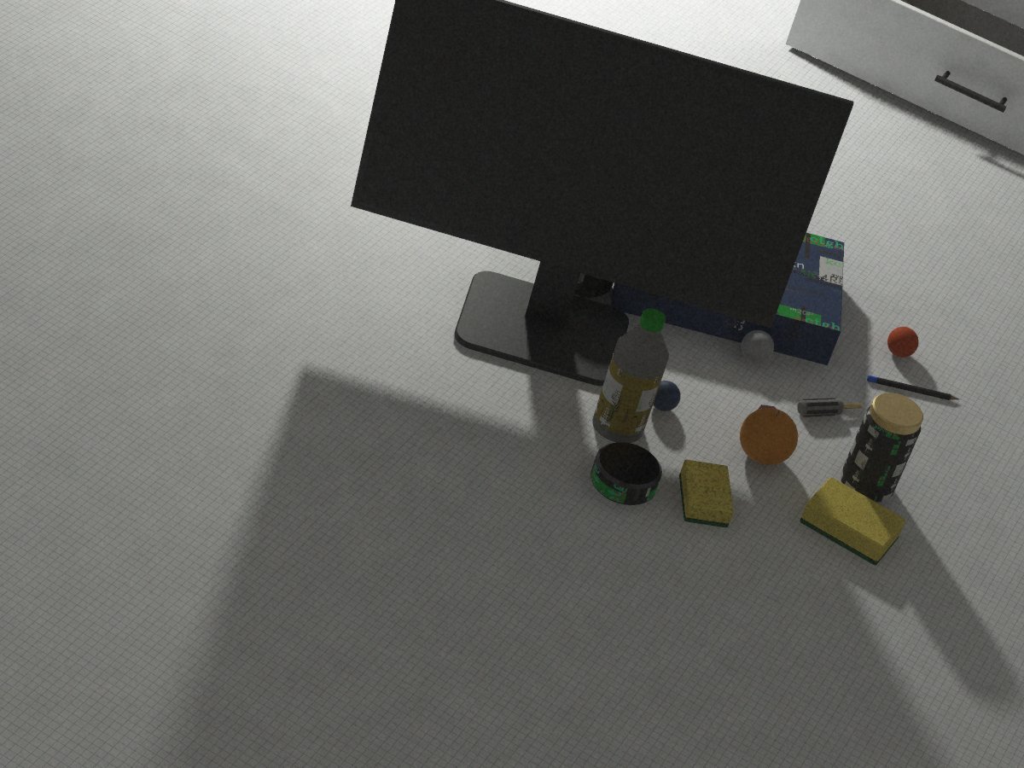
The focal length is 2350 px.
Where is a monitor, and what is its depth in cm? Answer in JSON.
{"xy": [590, 171], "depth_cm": 297.3}
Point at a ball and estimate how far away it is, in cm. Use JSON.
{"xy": [903, 341], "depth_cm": 324.4}
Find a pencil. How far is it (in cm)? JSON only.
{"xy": [910, 387], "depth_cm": 321.2}
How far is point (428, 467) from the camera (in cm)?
288.2
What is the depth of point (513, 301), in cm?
315.9
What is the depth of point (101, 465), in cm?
275.7
